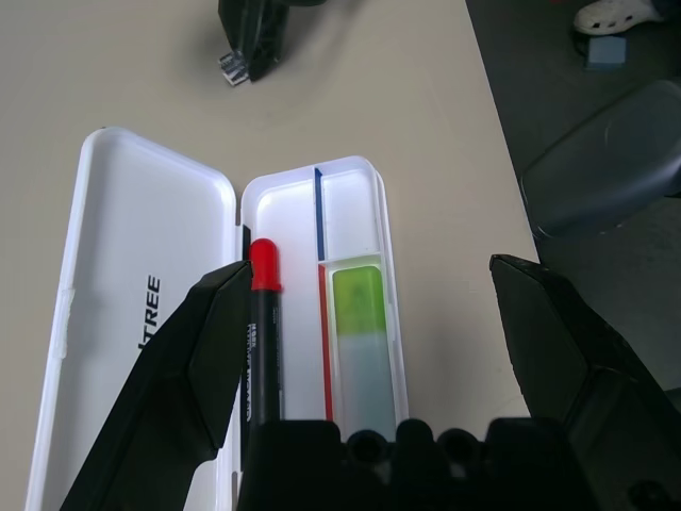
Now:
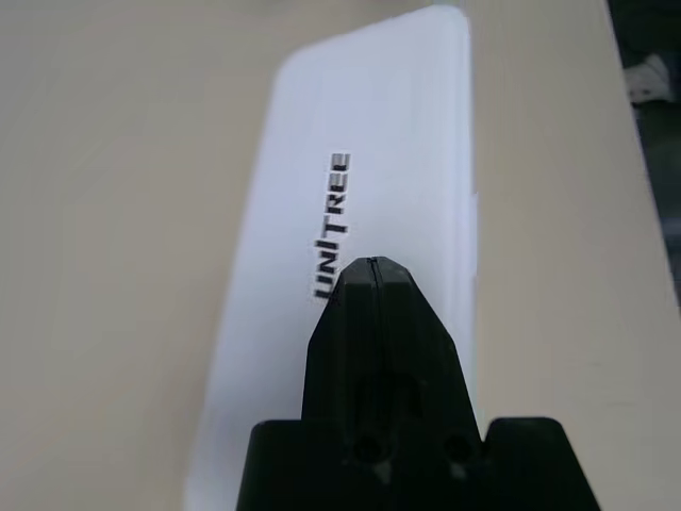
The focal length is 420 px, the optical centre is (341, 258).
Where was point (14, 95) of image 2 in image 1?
[39, 237]
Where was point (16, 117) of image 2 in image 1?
[45, 256]
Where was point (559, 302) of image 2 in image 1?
[457, 333]
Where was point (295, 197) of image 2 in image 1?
hidden
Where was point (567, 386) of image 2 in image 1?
[467, 397]
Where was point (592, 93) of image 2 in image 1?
[469, 146]
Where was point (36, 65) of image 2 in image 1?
[49, 208]
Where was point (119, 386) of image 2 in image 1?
hidden
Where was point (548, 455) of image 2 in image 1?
on the gripper
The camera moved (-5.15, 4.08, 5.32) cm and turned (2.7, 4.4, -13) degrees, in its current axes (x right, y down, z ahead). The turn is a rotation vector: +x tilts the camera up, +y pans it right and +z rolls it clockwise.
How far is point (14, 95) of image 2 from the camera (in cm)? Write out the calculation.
Match in image 1: (39, 237)
Lens distortion: small
Corrected for the turn = (39, 237) rotated by (-2.7, -4.4, 13) degrees = (0, 181)
Disparity in y = 181 − 95 = 86 px
Pixels from centre = 181 − 258 = -77 px
Depth = (focal length × move down − pixels from centre × move ahead) / disparity = (420 × 4.08 − (-77) × 5.32) / 86 = (1713.6 − (-409.64)) / 86 = 2123.24 / 86 = 24.7 cm
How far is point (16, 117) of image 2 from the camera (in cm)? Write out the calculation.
Match in image 1: (45, 256)
Lens distortion: small
Corrected for the turn = (45, 256) rotated by (-2.7, -4.4, 13) degrees = (2, 202)
Disparity in y = 202 − 117 = 85 px
Pixels from centre = 202 − 258 = -56 px
Depth = (focal length × move down − pixels from centre × move ahead) / disparity = (420 × 4.08 − (-56) × 5.32) / 85 = (1713.6 − (-297.92)) / 85 = 2011.52 / 85 = 23.7 cm
